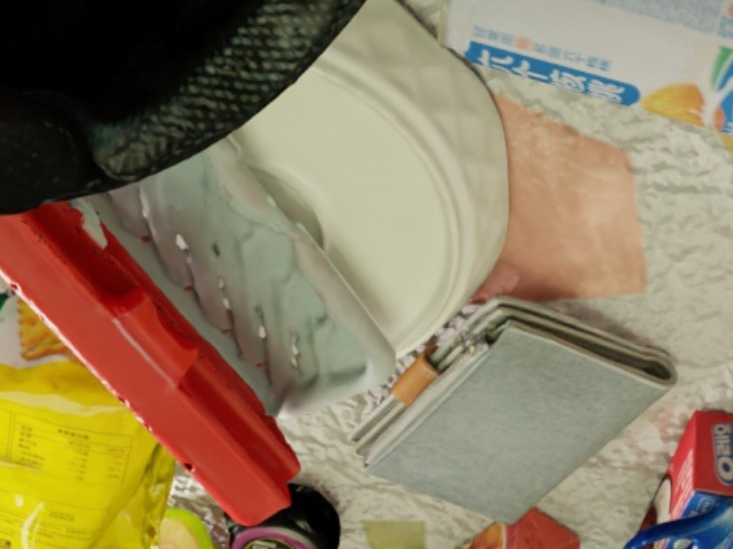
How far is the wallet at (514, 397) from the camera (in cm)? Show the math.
Edge pixels: (357, 453), (675, 366)
True size ≈ 15.4 cm
Size in the image = sqrt((675 - 357)^2 + (453 - 366)^2) = 330 px
Focal length ≈ 1430 px
Distance = focal length * true size / size in the image = 1430 * 15.4 / 330 = 66.7 cm
